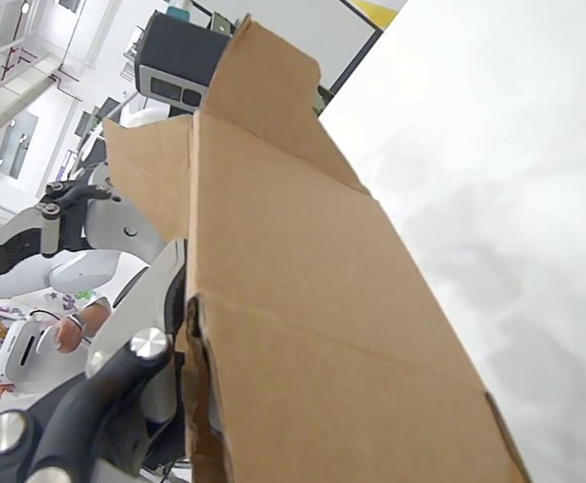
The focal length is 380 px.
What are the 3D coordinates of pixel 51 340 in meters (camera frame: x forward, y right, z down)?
(0.839, -0.600, 0.249)

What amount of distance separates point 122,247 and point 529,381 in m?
0.266

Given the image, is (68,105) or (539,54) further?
(68,105)

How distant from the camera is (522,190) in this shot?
0.308 metres

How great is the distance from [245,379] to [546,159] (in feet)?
1.036

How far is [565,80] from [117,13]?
6724 mm

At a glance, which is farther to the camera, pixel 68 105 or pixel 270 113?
pixel 68 105

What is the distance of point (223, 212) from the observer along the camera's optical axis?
9.0 centimetres

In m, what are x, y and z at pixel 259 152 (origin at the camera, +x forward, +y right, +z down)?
(0.121, -0.011, -0.029)

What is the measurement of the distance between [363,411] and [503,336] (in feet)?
0.795

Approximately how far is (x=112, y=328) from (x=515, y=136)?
34.4cm

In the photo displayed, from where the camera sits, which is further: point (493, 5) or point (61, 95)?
point (61, 95)

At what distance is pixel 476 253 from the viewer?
319 mm

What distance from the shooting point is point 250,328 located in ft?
0.230

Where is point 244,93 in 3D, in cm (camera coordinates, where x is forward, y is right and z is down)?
(12.7, -1.7, -5.1)

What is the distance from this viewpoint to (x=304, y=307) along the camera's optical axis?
0.084m

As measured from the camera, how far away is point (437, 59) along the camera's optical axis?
1.427ft

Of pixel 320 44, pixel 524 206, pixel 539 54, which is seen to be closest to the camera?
pixel 524 206

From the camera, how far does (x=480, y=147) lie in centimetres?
35.2

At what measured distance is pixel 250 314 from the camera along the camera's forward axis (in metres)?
0.072

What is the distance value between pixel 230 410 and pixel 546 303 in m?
0.269

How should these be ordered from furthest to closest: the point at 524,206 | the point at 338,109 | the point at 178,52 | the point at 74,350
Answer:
the point at 74,350
the point at 338,109
the point at 524,206
the point at 178,52

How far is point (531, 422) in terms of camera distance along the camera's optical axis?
0.247 m
